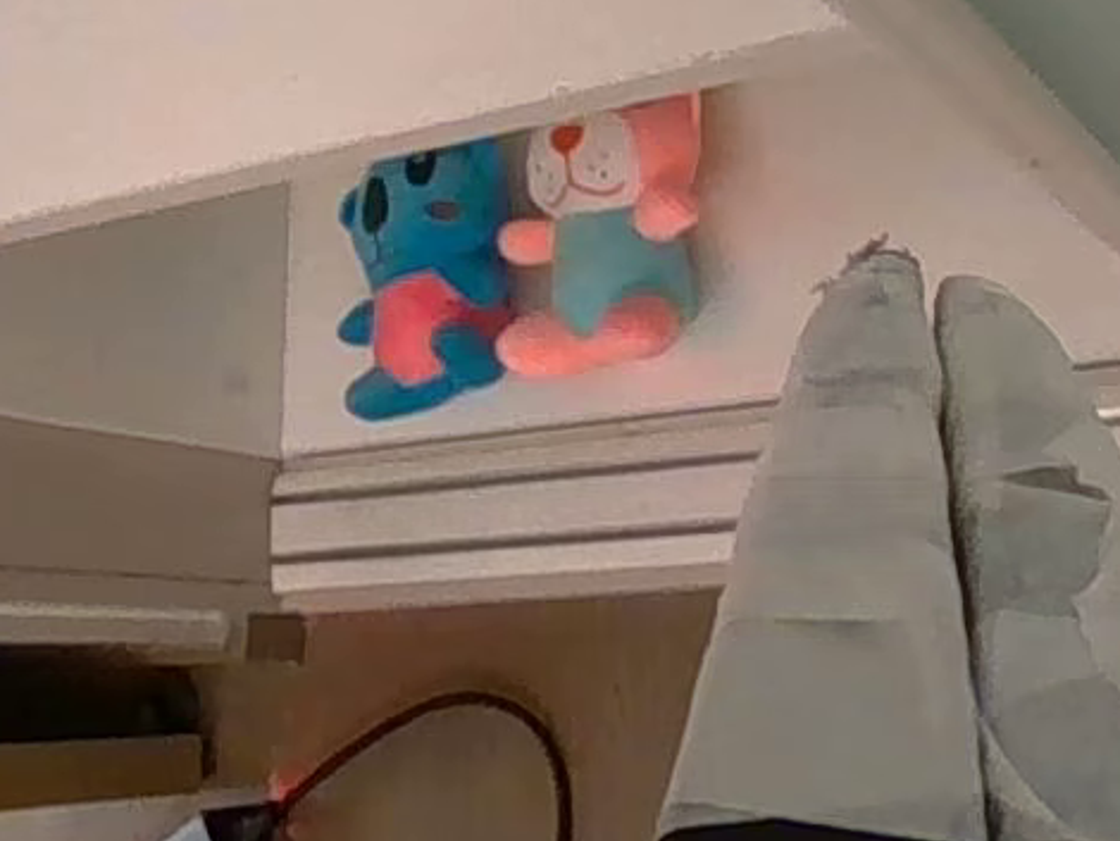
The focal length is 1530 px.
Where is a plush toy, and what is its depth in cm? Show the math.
Position in the image: (430, 198)
Endpoints: (368, 283), (509, 278)
Span in the image = sqrt((509 - 368)^2 + (283 - 278)^2) = 141 px
Real span: about 9.4 cm
Distance = focal length * real span / span in the image = 1530 * 9.4 / 141 = 102.0 cm
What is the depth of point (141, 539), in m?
1.003
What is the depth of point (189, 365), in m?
1.026
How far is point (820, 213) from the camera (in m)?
0.940
